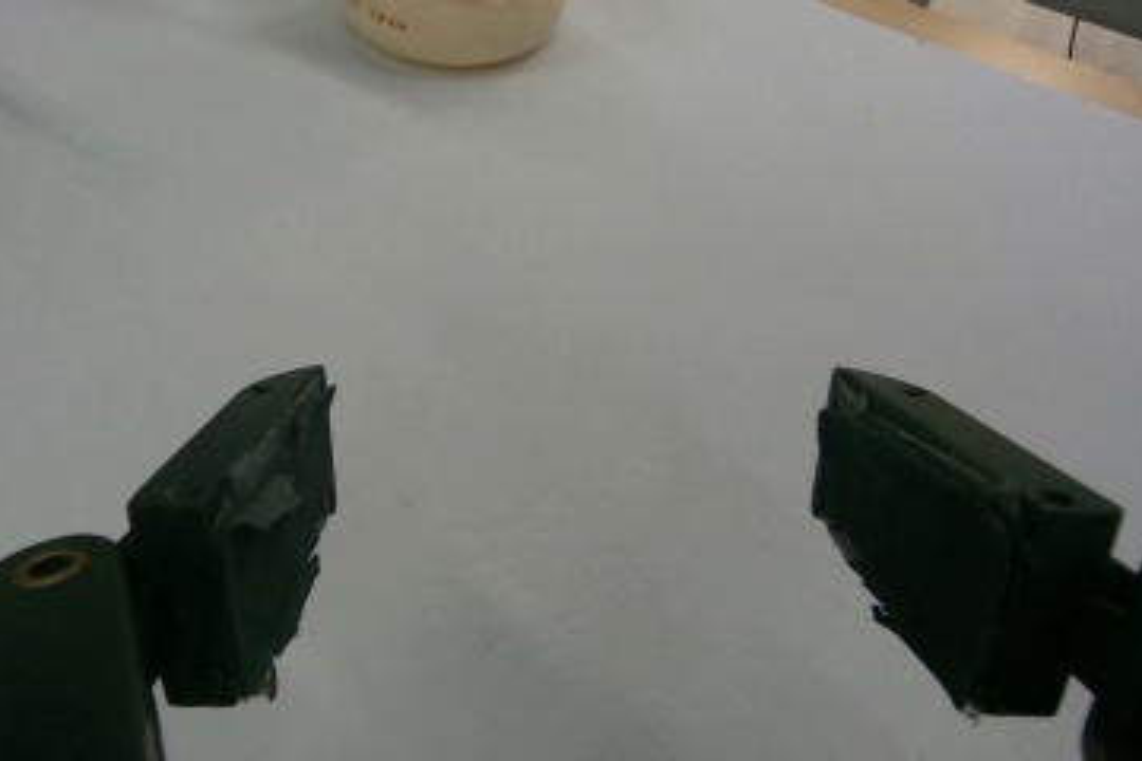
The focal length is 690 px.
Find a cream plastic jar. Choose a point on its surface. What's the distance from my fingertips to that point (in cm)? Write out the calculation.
Where the fingertips would meet: at (564, 420), depth: about 11.2 cm
Cream plastic jar: at (442, 33), depth: about 27.7 cm
Ahead = object depth - fingertip depth = 27.7 - 11.2 = 16.5 cm
Right of the fingertips: about -3.6 cm
Down from the fingertips: about -14.6 cm
Straight-line distance = sqrt(ahead^2 + right^2 + down^2) = sqrt(16.5^2 + (-3.6)^2 + (-14.6)^2) = 22.3 cm
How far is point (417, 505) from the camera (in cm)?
17.6
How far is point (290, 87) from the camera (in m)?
0.280
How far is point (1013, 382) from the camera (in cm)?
21.5
